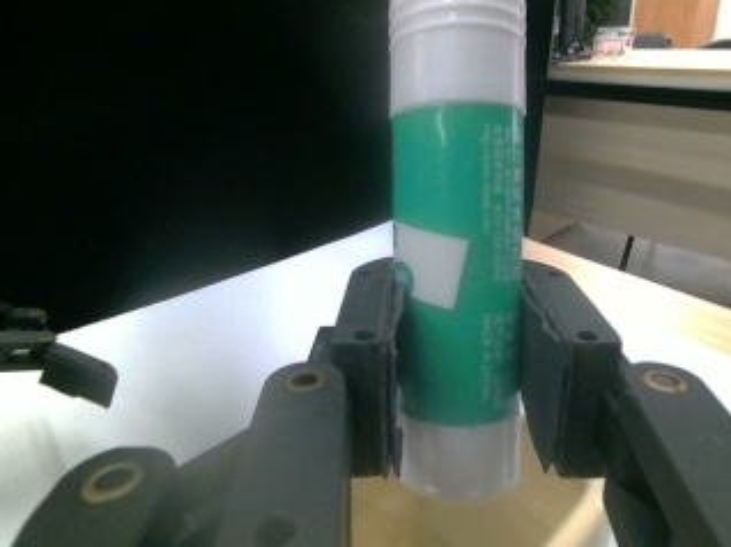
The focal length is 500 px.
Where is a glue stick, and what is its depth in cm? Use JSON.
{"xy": [456, 33], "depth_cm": 8.4}
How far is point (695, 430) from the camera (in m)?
0.060
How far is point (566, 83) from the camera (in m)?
1.167
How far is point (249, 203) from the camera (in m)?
0.826
